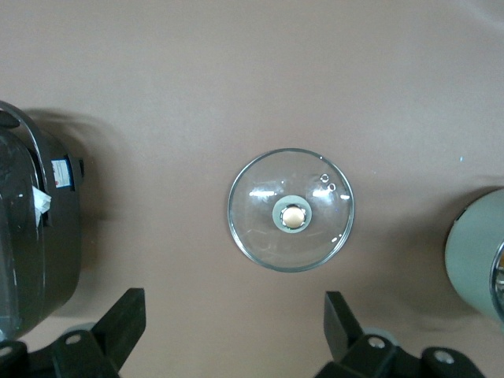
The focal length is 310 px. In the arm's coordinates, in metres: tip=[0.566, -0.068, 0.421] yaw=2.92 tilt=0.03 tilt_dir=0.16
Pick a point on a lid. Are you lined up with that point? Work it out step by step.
Lid: pixel (291, 208)
Spot straight below the gripper: (255, 202)
Error right in the picture ≈ 0.063 m
Error up in the picture ≈ -0.002 m
Picture right, in the arm's axes = (cos(yaw), sin(yaw)) = (cos(2.92), sin(2.92)) = (-0.976, 0.220)
Picture up, in the arm's axes = (-sin(yaw), cos(yaw)) = (-0.220, -0.976)
Move = error right × picture right + error up × picture up = 0.063 × (-0.976, 0.220) + (-0.002) × (-0.220, -0.976) = (-0.061, 0.016) m
Target = tip + move = (0.566, -0.068) + (-0.061, 0.016) = (0.505, -0.052) m
Distance to move = √((-0.061)² + 0.016²) = 0.063 m
Lined up (within 0.02 m)? 0.063 ≥ 0.02, so no
